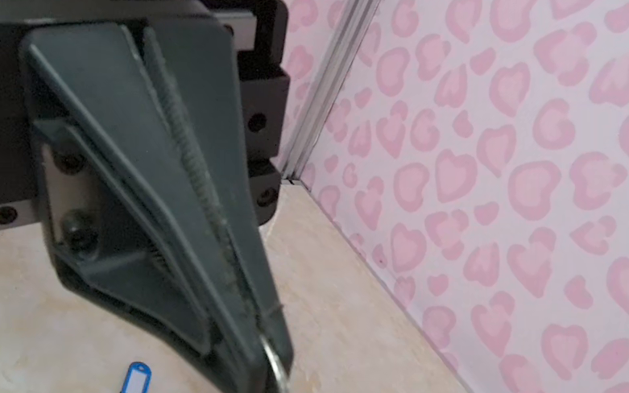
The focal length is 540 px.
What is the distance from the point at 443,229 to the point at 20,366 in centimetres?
56.4

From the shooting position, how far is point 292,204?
0.92 m

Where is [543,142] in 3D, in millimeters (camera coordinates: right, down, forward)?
(291, -60, 697)

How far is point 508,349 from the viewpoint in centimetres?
70.7

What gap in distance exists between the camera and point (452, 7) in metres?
0.81

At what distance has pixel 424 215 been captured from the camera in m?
0.82

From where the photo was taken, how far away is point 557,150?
0.68 meters

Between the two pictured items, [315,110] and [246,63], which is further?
[315,110]

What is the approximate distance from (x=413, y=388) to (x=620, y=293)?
0.26 meters

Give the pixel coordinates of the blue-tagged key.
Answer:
[135, 385]

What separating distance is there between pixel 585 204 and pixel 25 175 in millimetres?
648

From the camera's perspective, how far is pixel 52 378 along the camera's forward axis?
46.6 centimetres

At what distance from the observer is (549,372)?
66.4cm

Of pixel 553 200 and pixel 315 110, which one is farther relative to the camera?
pixel 315 110

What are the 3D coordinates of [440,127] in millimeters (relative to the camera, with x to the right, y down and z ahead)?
(187, -90, 812)

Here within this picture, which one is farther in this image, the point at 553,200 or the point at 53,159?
the point at 553,200

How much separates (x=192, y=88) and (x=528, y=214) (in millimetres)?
657

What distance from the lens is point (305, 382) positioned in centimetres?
59.5
